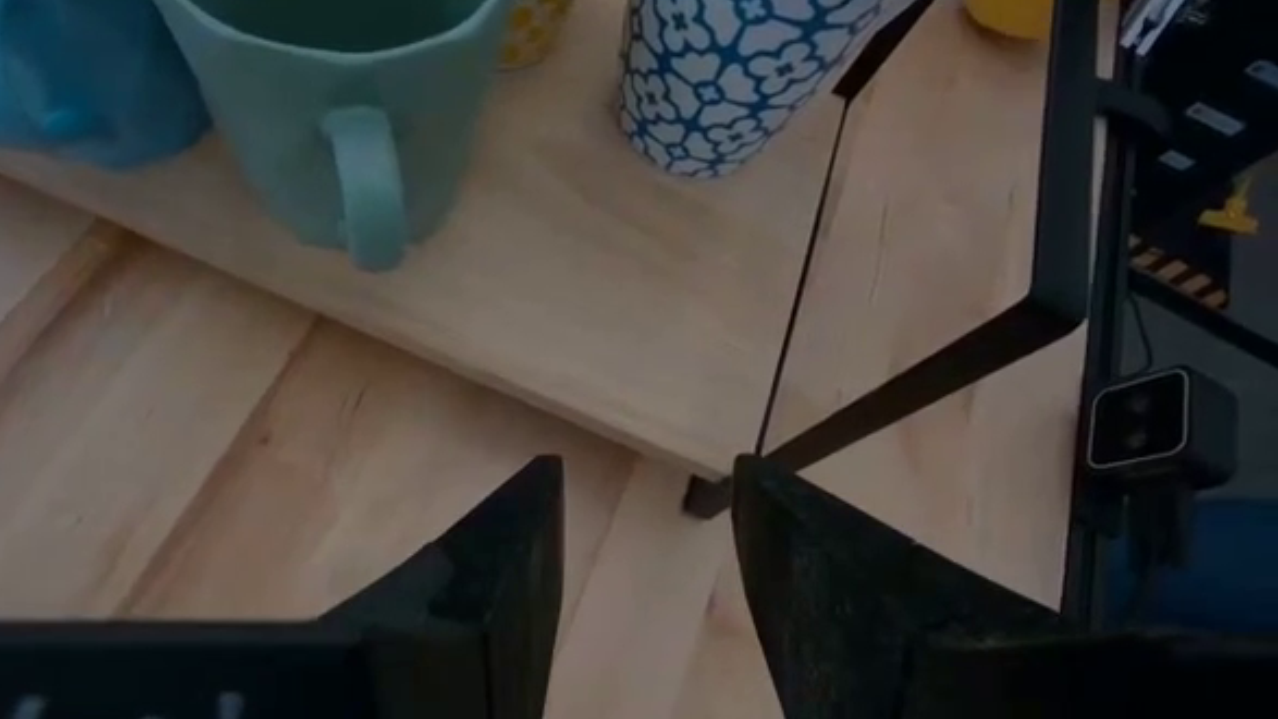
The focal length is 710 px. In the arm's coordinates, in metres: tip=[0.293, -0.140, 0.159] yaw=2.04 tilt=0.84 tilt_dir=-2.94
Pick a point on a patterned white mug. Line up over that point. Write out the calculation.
Patterned white mug: at (741, 35)
Where the gripper would land: (492, 614)
Offset right in the picture ~ 0.045 m
Offset up in the picture ~ 0.152 m
Picture right, in the arm's axes = (cos(yaw), sin(yaw)) = (cos(2.04), sin(2.04)) = (-0.452, 0.892)
Picture up, in the arm's axes = (-sin(yaw), cos(yaw)) = (-0.892, -0.452)
Move = offset right * picture right + offset up * picture up = 0.045 * (-0.452, 0.892) + 0.152 * (-0.892, -0.452) = (-0.156, -0.029) m
Goal = tip + move = (0.293, -0.140) + (-0.156, -0.029) = (0.137, -0.169) m
Distance to move = sqrt((-0.156)**2 + (-0.029)**2) = 0.159 m
Lined up before the move (within 0.02 m)? 0.159 >= 0.02, so no
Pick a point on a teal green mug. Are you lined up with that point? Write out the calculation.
Teal green mug: at (342, 123)
Where the gripper would land: (492, 614)
Offset right in the picture ~ -0.062 m
Offset up in the picture ~ 0.094 m
Picture right, in the arm's axes = (cos(yaw), sin(yaw)) = (cos(2.04), sin(2.04)) = (-0.452, 0.892)
Picture up, in the arm's axes = (-sin(yaw), cos(yaw)) = (-0.892, -0.452)
Move = offset right * picture right + offset up * picture up = -0.062 * (-0.452, 0.892) + 0.094 * (-0.892, -0.452) = (-0.056, -0.098) m
Goal = tip + move = (0.293, -0.140) + (-0.056, -0.098) = (0.237, -0.238) m
Distance to move = sqrt((-0.056)**2 + (-0.098)**2) = 0.113 m
Lined up (within 0.02 m)? 0.113 >= 0.02, so no
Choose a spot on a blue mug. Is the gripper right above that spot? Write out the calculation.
Blue mug: at (57, 66)
Where the gripper would land: (492, 614)
Offset right in the picture ~ -0.142 m
Offset up in the picture ~ 0.125 m
Picture right, in the arm's axes = (cos(yaw), sin(yaw)) = (cos(2.04), sin(2.04)) = (-0.452, 0.892)
Picture up, in the arm's axes = (-sin(yaw), cos(yaw)) = (-0.892, -0.452)
Move = offset right * picture right + offset up * picture up = -0.142 * (-0.452, 0.892) + 0.125 * (-0.892, -0.452) = (-0.047, -0.183) m
Goal = tip + move = (0.293, -0.140) + (-0.047, -0.183) = (0.246, -0.323) m
Distance to move = sqrt((-0.047)**2 + (-0.183)**2) = 0.189 m
Lined up (within 0.02 m)? 0.189 >= 0.02, so no
